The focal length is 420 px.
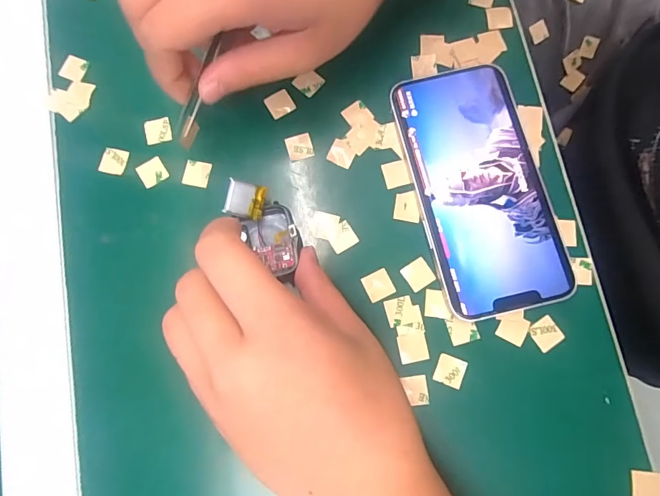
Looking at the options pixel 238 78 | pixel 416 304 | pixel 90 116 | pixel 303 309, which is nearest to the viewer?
pixel 303 309

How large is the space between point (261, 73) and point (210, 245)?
3.89 inches

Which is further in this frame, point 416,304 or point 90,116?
point 90,116

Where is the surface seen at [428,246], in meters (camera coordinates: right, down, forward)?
(0.056, -0.001, 0.236)

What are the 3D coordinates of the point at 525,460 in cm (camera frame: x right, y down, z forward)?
(10.4, 11.3, 22.2)

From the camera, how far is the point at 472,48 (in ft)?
0.854

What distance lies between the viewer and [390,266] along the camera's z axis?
0.779 ft

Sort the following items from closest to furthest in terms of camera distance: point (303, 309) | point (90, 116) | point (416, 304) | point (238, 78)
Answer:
point (303, 309) < point (238, 78) < point (416, 304) < point (90, 116)

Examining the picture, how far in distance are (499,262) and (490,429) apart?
0.089 metres

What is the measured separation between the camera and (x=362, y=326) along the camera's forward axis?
0.657ft

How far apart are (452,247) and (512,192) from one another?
0.048 metres

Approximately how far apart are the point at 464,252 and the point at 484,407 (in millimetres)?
84

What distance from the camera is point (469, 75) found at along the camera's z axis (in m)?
0.250

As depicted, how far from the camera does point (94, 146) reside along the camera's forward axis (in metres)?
0.253

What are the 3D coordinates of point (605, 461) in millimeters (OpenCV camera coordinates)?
(146, 113, 221)

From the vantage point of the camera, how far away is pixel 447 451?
0.221 metres

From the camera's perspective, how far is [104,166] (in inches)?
9.88

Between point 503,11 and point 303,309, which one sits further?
point 503,11

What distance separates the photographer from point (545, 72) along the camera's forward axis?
0.371 m

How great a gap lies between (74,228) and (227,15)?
0.492 feet

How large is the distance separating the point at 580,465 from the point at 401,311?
0.123m

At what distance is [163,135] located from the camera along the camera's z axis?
0.834 feet

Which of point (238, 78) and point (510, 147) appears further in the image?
point (510, 147)
